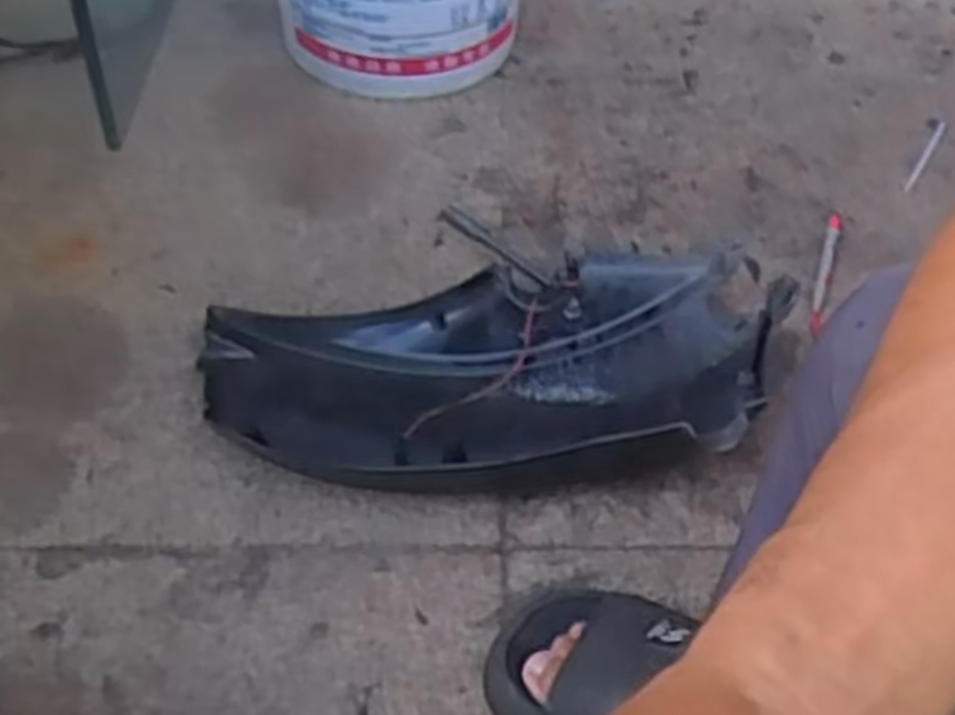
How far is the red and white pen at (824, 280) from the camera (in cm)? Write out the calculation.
Edge pixels: (838, 212), (813, 334)
Actual size across the line of sight: about 11.4 cm
Apparent size = sqrt((838 - 813)^2 + (334 - 212)^2) = 125 px
Focal length: about 1140 px
Distance = focal length * actual size / apparent size = 1140 * 11.4 / 125 = 104.0 cm
